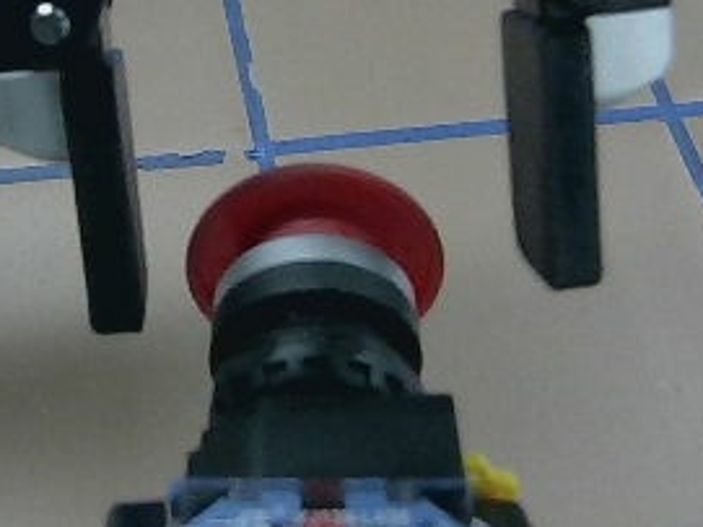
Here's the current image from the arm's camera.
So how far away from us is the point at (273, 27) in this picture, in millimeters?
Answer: ~704 mm.
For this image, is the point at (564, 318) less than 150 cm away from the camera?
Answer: Yes.
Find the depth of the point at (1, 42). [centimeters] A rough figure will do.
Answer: ~16 cm.
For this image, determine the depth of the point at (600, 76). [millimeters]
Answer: ~174 mm.
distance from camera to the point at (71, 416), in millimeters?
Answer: ~564 mm.
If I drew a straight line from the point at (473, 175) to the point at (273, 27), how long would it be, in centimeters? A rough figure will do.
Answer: ~15 cm.
